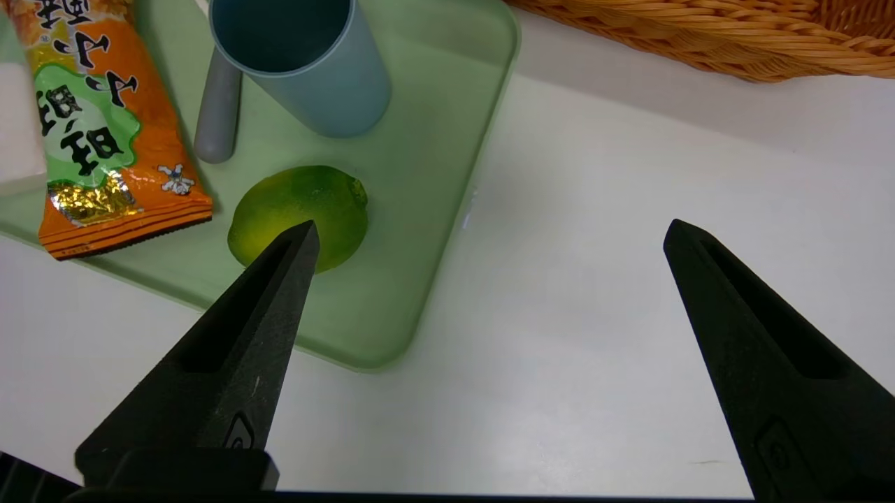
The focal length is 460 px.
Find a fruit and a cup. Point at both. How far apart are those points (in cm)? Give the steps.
Fruit: pixel (309, 193), depth ~ 25.4 cm
Cup: pixel (299, 44), depth ~ 27.9 cm
Gap across the image ~ 9.7 cm
Depth gap = 27.9 - 25.4 = 2.5 cm
Total distance = sqrt(gap across the image**2 + depth gap**2) = sqrt(9.7**2 + 2.5**2) = 10.0 cm
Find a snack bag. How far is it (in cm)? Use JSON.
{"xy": [126, 194], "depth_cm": 28.5}
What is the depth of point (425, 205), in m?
0.310
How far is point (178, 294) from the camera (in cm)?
31.5
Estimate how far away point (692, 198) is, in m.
0.300
